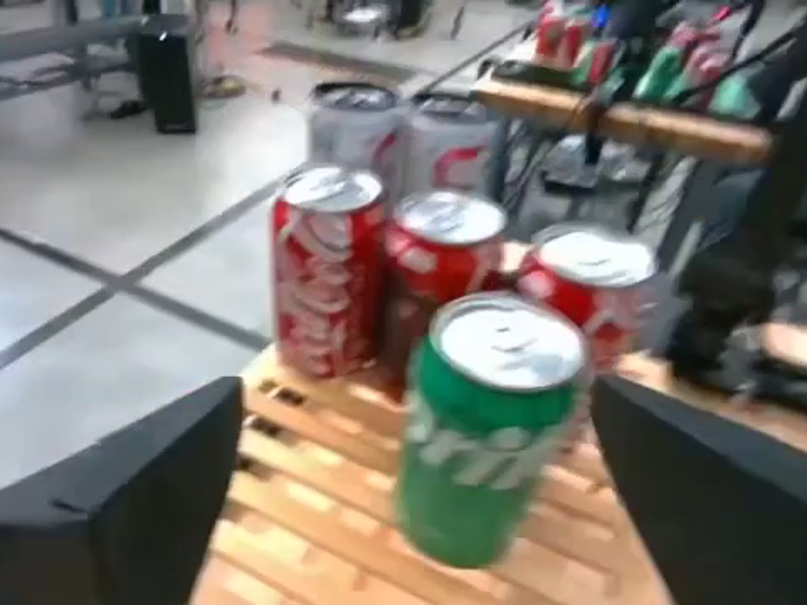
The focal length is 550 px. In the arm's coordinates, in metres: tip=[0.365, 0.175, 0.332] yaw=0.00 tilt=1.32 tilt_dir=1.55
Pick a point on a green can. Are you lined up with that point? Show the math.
Green can: at (479, 429)
Going straight down, the gripper lands: below the image
Gap right in the image ≈ 0.031 m
Gap up in the image ≈ 0.055 m
Image right, in the arm's axes = (cos(yaw), sin(yaw)) = (cos(0.00), sin(0.00)) = (1.000, 0.000)
Image up, in the arm's axes = (-sin(yaw), cos(yaw)) = (0.000, 1.000)
Move = gap right · image right + gap up · image up = 0.031 · (1.000, 0.000) + 0.055 · (0.000, 1.000) = (0.031, 0.055) m
New position = tip + move = (0.365, 0.175) + (0.031, 0.055) = (0.396, 0.230) m
Distance to move = √(0.031² + 0.055²) = 0.063 m
Lined up (within 0.02 m)? 0.063 ≥ 0.02, so no
